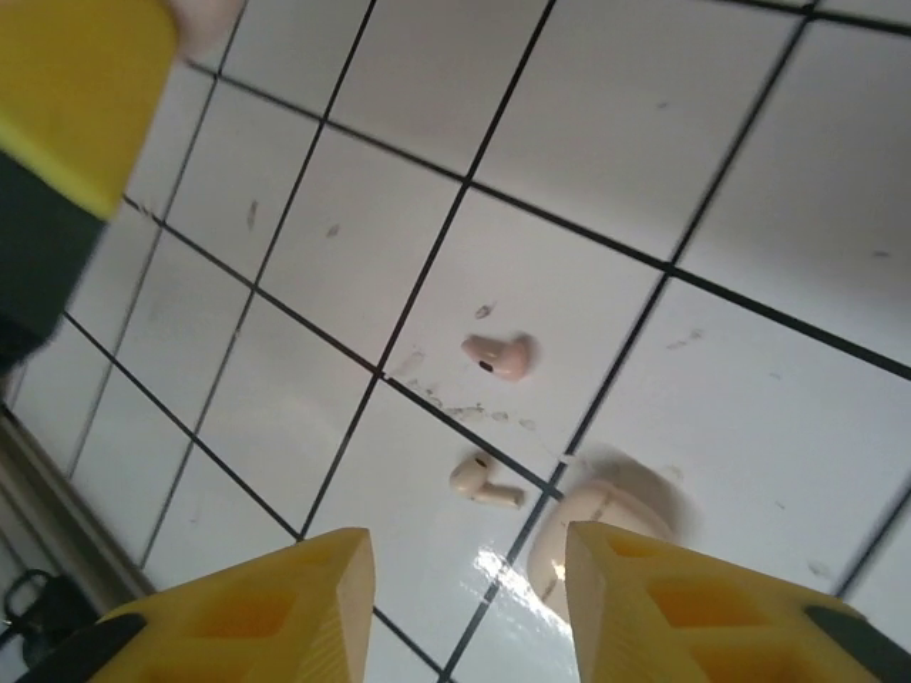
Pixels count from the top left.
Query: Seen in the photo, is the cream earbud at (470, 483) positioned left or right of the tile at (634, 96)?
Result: left
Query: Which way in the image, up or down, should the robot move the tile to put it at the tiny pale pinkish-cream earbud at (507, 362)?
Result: down
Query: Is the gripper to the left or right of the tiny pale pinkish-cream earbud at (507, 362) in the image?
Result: left
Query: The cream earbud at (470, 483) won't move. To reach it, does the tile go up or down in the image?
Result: down
